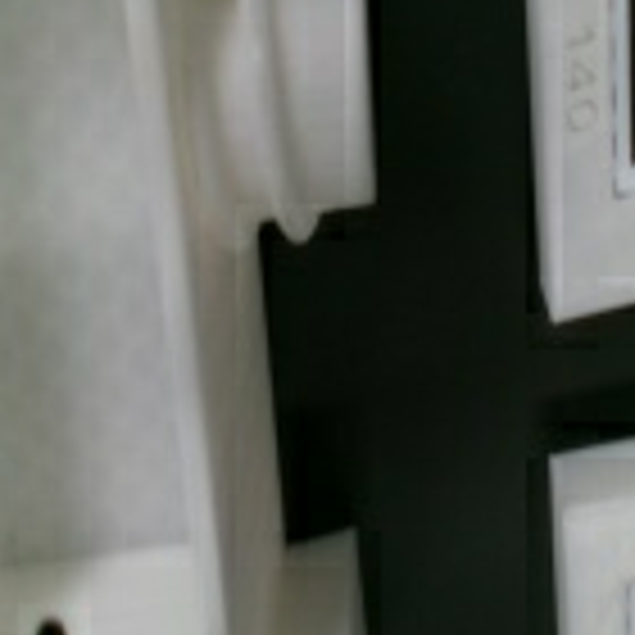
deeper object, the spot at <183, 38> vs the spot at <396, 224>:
the spot at <396, 224>
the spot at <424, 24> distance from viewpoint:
5 inches
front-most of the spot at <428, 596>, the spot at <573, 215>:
the spot at <573, 215>
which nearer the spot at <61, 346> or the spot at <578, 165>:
the spot at <578, 165>
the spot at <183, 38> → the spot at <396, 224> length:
2 inches
